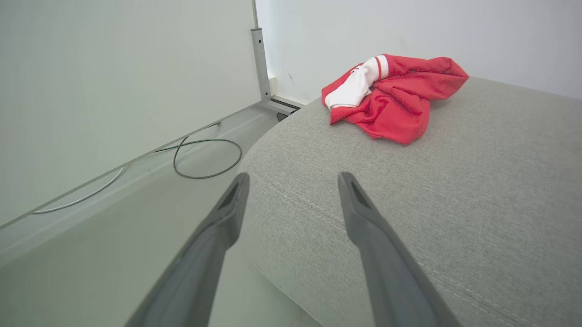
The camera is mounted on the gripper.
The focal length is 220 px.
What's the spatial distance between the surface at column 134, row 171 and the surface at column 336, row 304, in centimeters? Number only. 83.0
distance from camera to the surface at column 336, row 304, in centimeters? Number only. 26.3
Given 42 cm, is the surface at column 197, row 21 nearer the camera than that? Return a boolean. false
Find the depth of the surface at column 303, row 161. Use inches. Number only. 11.3
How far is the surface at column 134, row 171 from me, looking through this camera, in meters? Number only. 0.787
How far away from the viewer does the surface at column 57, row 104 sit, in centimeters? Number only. 52.2
